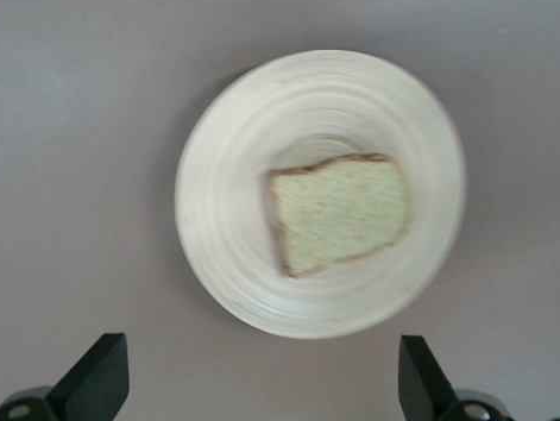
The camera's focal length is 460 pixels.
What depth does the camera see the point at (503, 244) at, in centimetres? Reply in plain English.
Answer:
From the lens, the point at (503, 244) is about 58.0 centimetres away.
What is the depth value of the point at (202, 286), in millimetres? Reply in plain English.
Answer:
The estimated depth of the point at (202, 286) from the camera is 516 millimetres.
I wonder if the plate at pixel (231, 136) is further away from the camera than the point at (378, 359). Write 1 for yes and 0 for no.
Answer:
0
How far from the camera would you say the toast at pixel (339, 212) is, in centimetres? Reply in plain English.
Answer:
From the viewpoint of this photo, the toast at pixel (339, 212) is 48.6 centimetres away.
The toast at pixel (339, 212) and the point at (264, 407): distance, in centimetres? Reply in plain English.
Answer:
The Euclidean distance from the toast at pixel (339, 212) to the point at (264, 407) measures 26.7 centimetres.
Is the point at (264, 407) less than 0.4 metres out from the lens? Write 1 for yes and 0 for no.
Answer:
0
